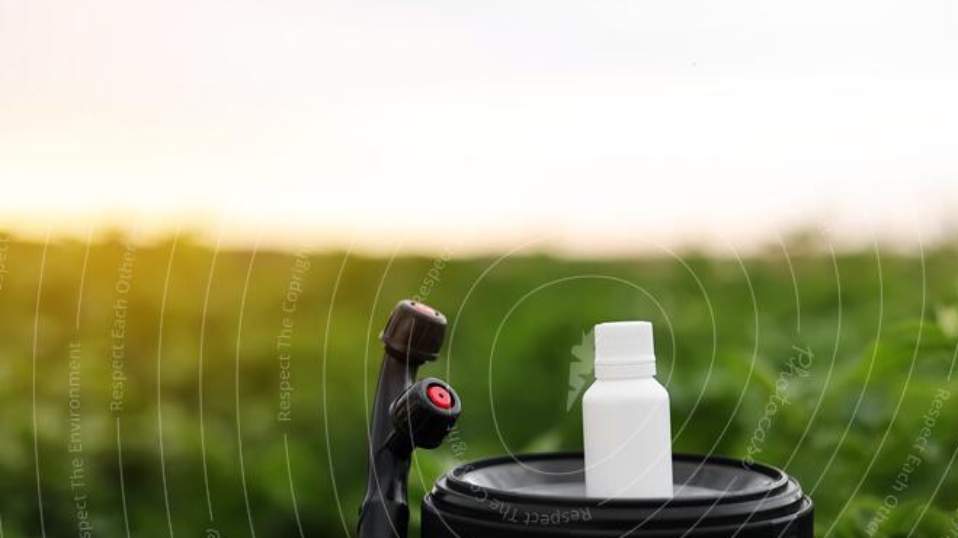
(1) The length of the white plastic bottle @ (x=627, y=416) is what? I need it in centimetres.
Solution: Measured along its longest side, the white plastic bottle @ (x=627, y=416) is about 6.8 centimeters.
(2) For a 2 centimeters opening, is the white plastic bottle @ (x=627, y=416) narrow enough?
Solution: No.
